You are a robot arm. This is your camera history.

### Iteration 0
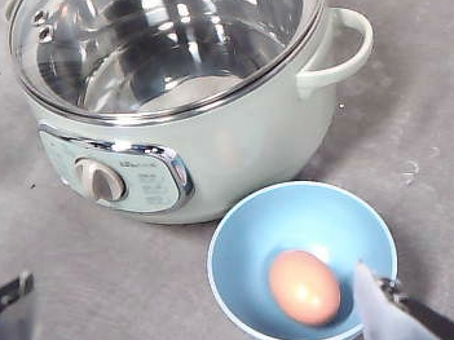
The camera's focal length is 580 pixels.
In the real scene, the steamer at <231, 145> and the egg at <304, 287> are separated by 10.5 cm, point to point.

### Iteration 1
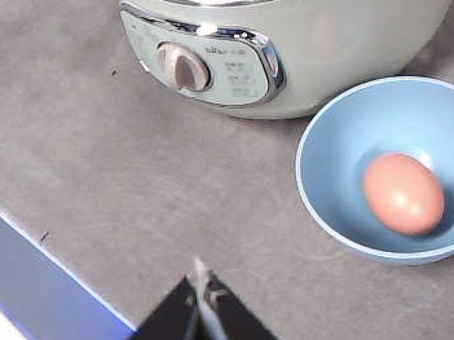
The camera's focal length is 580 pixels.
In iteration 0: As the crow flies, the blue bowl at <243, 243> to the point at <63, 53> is 20.4 cm.
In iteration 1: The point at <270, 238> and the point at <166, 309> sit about 29.2 cm from each other.
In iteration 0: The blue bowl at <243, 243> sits 41.4 cm from the camera.
